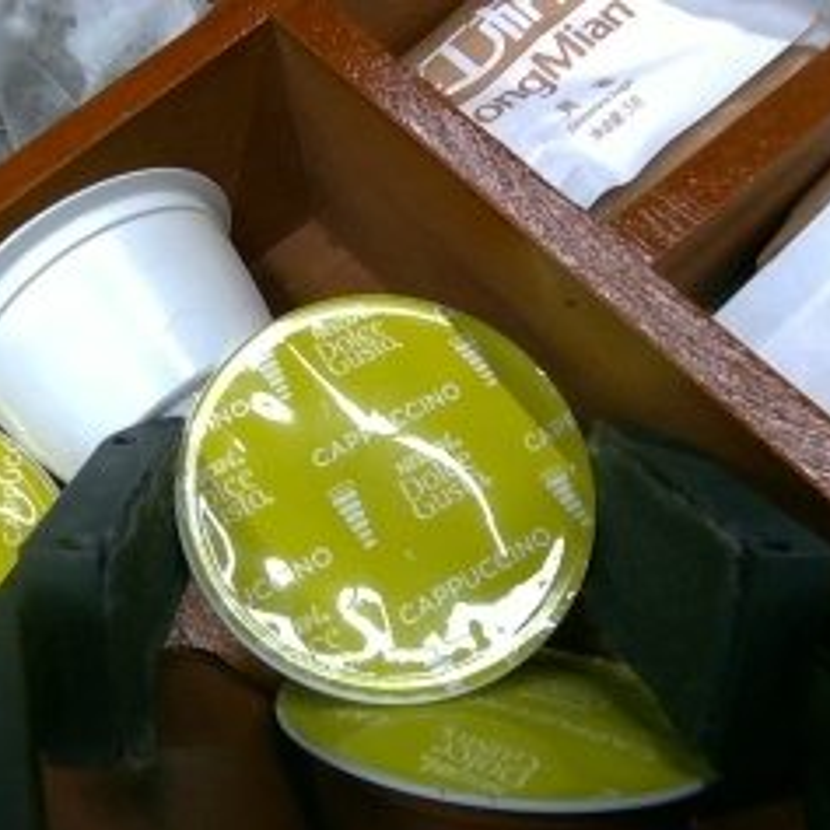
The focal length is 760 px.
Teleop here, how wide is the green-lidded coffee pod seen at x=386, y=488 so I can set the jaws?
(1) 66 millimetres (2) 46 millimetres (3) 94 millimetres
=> 2
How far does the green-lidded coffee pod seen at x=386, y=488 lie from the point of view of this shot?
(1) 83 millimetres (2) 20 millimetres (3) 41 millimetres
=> 1
